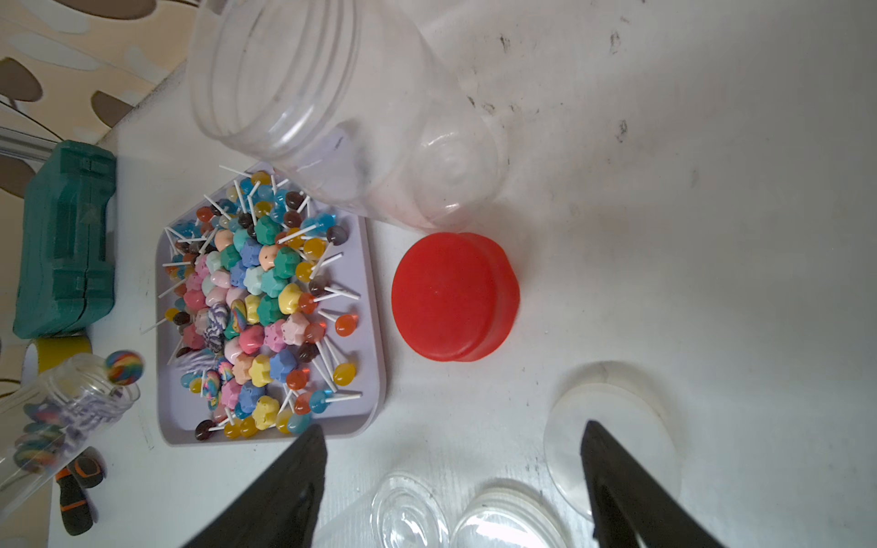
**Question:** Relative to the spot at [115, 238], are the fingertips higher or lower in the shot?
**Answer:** The fingertips are lower in the shot.

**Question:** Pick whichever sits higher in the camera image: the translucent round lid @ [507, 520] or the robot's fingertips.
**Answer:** The robot's fingertips are higher in the camera image.

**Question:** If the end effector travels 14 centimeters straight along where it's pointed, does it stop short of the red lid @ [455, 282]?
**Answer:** No.

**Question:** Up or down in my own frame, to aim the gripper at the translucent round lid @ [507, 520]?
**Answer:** Go down.

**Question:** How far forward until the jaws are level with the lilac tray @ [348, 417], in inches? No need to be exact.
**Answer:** I'd say 3 inches.

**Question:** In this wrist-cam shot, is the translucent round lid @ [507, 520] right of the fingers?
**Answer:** Yes.

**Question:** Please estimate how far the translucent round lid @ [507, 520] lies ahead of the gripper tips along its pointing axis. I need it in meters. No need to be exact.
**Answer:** 0.03 meters.

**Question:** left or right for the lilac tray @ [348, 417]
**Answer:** Going by the photo, left.

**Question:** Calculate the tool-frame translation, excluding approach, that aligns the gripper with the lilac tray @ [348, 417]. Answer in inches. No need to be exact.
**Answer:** It's 3 inches to the left and 4 inches down in the gripper's frame.

